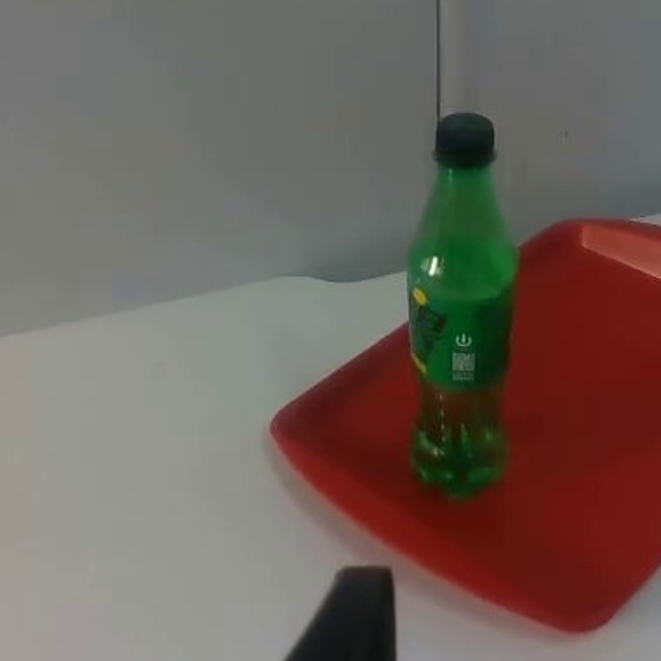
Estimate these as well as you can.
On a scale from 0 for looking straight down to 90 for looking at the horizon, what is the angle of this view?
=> 53 degrees.
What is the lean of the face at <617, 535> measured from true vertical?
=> 89 degrees.
